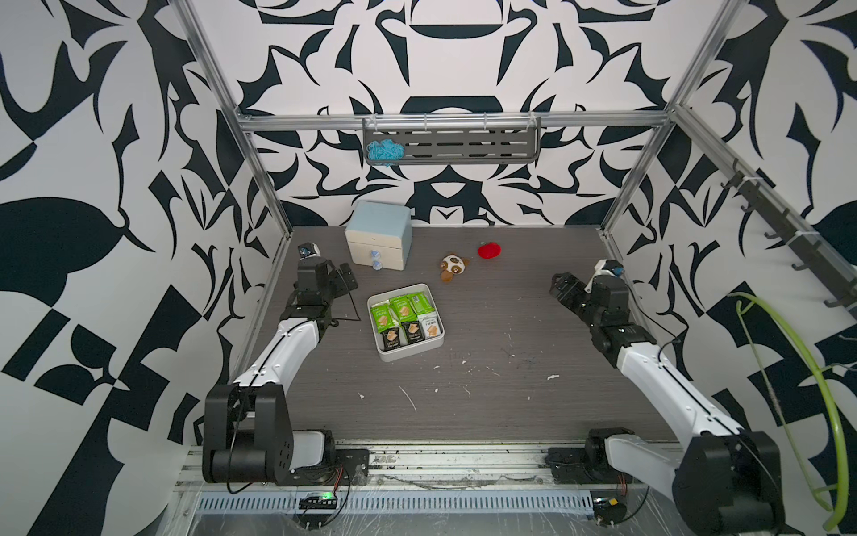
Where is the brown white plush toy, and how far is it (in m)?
(452, 264), 1.080 m
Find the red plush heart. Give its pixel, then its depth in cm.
(488, 251), 114.1 cm
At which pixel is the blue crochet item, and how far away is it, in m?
(388, 152), 0.920 m
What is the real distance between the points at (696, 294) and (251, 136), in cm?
128.4
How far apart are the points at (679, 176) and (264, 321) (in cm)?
123.0
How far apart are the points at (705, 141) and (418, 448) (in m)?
0.982
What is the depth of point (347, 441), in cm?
80.2
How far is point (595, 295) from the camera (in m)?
0.661
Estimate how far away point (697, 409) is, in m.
0.456
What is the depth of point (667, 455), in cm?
53.6
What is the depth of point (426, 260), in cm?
111.0
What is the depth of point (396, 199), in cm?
116.5
